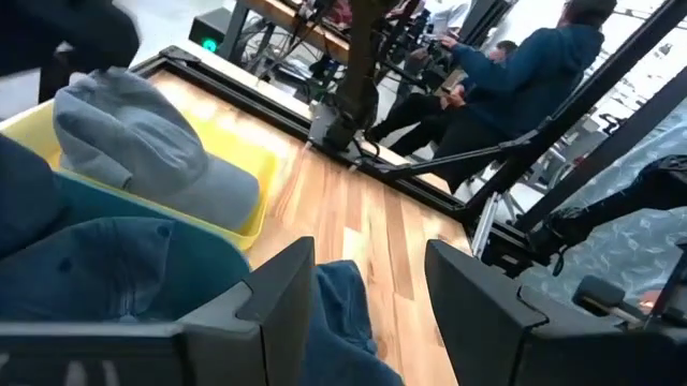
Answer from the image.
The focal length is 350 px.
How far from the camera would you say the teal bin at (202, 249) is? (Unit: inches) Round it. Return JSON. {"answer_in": 11}
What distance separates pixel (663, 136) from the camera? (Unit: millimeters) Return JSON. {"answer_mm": 2347}
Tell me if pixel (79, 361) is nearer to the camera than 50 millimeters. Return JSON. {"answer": true}
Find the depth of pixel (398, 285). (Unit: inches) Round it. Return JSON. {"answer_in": 22}
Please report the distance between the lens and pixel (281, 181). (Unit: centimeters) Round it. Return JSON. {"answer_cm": 60}
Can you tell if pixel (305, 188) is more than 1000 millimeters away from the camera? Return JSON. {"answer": false}
